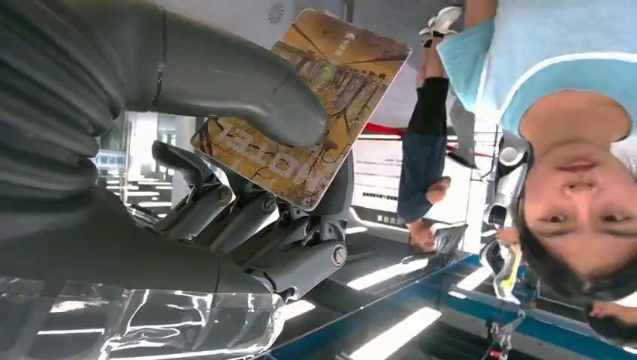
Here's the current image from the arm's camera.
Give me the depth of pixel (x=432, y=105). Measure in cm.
216cm.

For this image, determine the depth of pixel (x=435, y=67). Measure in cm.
225cm.

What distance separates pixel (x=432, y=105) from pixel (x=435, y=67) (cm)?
31cm.

